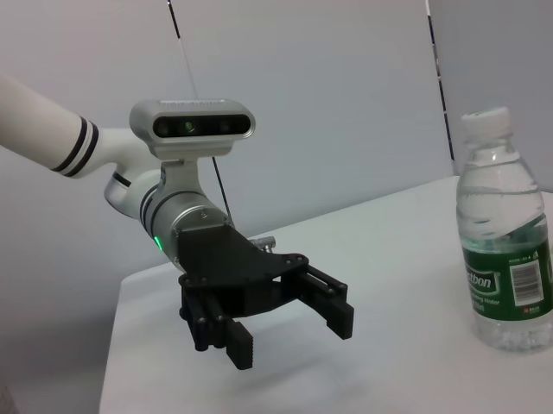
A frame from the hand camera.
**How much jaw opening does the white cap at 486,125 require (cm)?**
2.0 cm.

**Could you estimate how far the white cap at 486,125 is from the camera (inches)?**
13.9 in.

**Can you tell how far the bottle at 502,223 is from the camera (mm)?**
361 mm.

